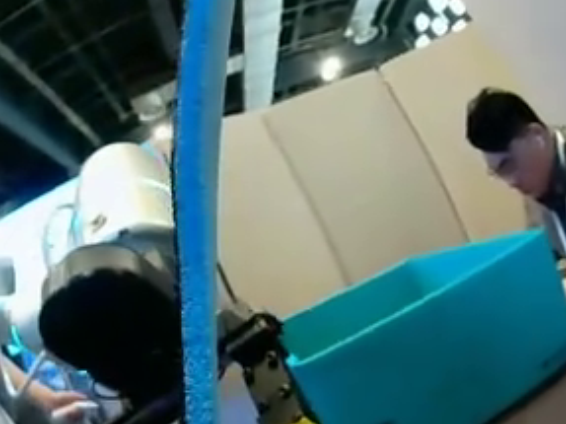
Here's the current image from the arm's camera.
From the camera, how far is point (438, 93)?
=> about 242.2cm
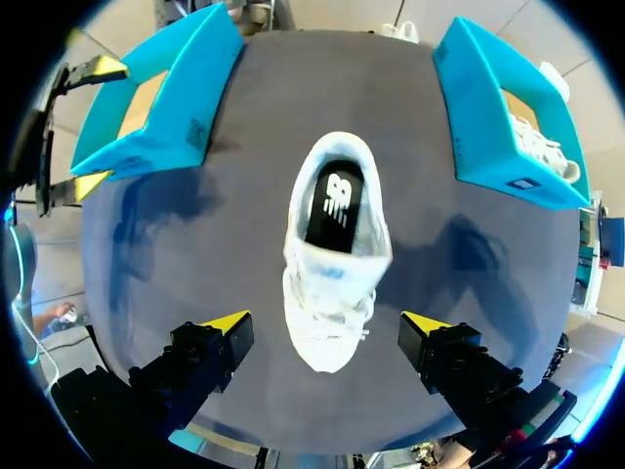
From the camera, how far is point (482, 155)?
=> about 19.9cm
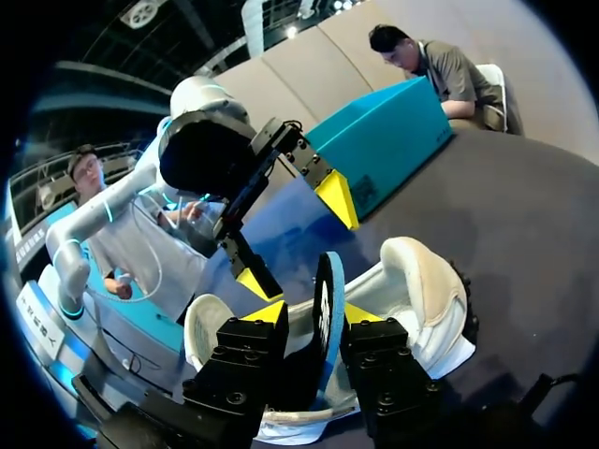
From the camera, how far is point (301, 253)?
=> about 38.6cm
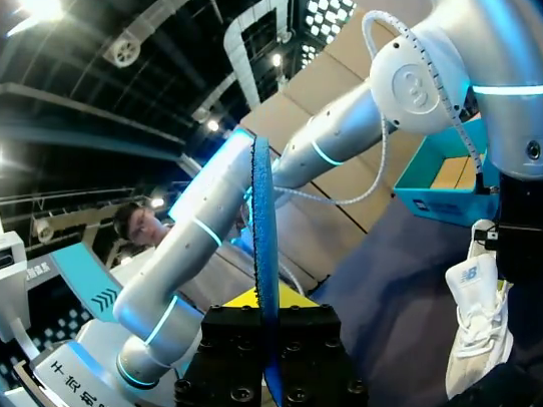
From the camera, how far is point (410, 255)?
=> about 55.0cm
